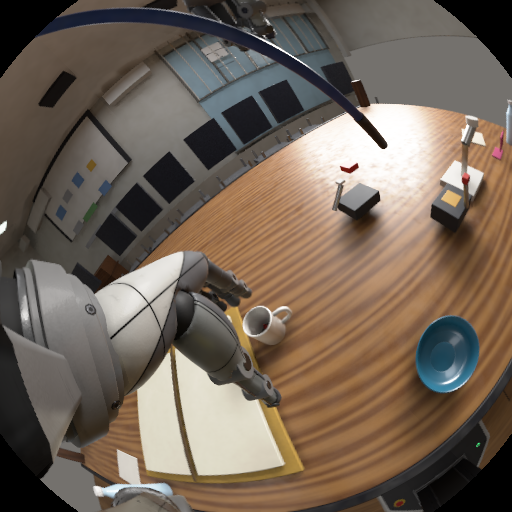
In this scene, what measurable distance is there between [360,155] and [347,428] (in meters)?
1.027

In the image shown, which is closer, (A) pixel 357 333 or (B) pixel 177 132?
(A) pixel 357 333

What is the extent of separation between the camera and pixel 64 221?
230.2cm

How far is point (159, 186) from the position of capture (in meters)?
2.137

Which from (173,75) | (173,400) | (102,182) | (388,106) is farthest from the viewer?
(102,182)

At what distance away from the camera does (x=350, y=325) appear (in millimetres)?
359

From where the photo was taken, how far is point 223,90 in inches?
88.66

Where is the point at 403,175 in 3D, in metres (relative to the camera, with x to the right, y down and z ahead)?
(0.559, -0.305, 0.510)

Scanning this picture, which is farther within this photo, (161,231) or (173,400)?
(161,231)

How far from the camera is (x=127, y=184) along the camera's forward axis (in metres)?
2.632

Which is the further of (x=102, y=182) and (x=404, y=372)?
(x=102, y=182)

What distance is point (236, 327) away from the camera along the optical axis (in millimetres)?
511

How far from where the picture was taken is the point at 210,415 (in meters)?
0.347

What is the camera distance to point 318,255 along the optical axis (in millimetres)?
530

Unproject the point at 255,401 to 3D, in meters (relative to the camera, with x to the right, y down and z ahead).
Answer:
(-0.001, 0.324, 0.331)

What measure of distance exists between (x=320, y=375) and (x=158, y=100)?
12.196 ft

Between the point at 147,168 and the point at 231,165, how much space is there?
1513mm

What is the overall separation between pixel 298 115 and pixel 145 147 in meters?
2.833

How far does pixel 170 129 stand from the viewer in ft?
7.898

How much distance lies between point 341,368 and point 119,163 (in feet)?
12.018

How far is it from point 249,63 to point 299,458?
13.722 feet

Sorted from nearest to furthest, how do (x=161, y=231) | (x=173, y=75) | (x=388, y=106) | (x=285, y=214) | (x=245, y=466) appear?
(x=245, y=466)
(x=285, y=214)
(x=388, y=106)
(x=173, y=75)
(x=161, y=231)

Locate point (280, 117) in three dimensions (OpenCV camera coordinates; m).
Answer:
(0.340, -1.921, 2.096)
